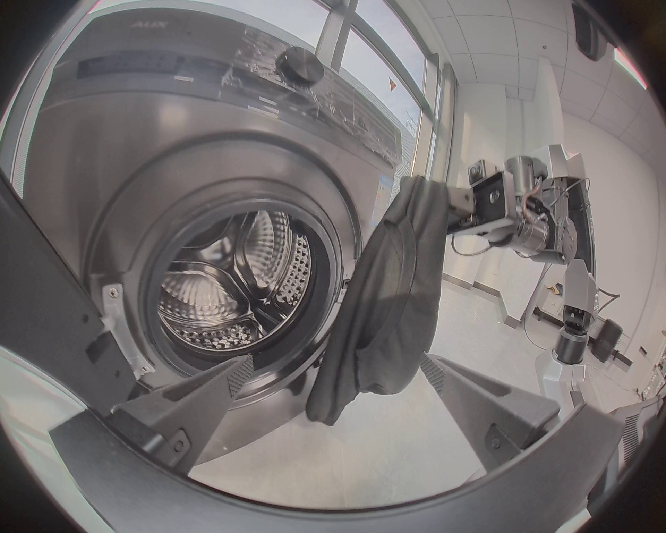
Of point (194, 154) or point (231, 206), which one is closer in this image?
point (194, 154)

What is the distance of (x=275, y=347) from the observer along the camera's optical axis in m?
0.358

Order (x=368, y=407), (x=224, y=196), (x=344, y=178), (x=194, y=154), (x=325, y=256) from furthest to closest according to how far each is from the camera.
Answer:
(x=368, y=407)
(x=325, y=256)
(x=344, y=178)
(x=224, y=196)
(x=194, y=154)

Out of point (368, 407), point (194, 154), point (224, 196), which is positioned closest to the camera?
point (194, 154)

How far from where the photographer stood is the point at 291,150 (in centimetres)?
20.1

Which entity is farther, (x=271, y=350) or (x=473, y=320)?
(x=473, y=320)

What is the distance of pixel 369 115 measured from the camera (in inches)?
10.23

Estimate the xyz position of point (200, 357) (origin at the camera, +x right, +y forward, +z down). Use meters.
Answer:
(-0.227, 0.246, 0.158)

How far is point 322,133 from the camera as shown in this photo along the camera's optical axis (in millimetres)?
214

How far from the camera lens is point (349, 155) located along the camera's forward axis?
0.263m

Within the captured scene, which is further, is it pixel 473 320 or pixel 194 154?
pixel 473 320

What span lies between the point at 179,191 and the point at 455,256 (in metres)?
2.549

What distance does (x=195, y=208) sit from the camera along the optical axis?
0.504 ft

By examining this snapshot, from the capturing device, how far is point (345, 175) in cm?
27.6

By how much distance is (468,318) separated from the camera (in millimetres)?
1298

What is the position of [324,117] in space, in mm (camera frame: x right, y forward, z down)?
(-11, 201, -200)

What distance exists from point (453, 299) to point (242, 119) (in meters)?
2.078

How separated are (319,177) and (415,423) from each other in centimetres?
79.4

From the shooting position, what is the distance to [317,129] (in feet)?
0.673

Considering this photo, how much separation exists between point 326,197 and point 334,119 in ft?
0.386

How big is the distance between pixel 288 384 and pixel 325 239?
340 mm

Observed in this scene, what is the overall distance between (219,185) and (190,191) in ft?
0.102

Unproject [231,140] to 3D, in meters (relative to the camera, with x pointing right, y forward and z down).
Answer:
(-0.105, 0.149, -0.132)
